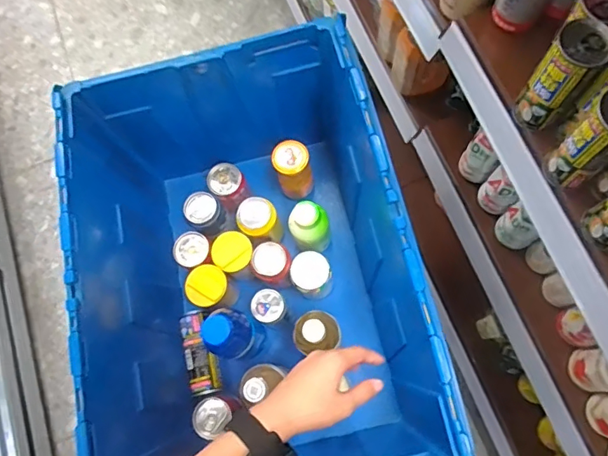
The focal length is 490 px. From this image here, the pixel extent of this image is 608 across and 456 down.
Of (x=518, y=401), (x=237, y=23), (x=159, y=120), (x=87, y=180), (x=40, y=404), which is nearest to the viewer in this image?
(x=87, y=180)

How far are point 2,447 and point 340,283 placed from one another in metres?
0.92

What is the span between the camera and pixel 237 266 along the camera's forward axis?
78.1 centimetres

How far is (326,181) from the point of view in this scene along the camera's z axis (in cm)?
89.1

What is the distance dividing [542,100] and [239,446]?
0.47 metres

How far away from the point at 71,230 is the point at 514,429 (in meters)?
0.97

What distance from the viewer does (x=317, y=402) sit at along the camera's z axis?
1.492 ft

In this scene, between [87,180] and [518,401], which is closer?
[87,180]

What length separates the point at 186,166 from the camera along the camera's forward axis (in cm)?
87.0

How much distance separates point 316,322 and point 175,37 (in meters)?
1.18

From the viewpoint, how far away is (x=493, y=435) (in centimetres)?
109.9

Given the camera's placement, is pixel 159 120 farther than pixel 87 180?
Yes

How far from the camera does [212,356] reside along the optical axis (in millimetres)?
795

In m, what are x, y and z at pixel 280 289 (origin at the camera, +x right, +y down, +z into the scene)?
(-0.040, 0.104, 0.832)

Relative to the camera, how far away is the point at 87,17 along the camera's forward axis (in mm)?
1617

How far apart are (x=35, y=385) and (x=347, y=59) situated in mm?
1181

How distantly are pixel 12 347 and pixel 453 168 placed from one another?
3.794 ft

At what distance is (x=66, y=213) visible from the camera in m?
0.61

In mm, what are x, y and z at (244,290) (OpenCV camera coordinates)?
(-103, 108, 849)

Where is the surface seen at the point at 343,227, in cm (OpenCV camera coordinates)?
(7.0, -0.1, 86.8)

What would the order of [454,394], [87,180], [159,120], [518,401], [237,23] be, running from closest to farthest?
[454,394], [87,180], [159,120], [518,401], [237,23]

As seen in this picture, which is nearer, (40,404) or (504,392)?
(504,392)

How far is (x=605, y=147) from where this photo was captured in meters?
0.46
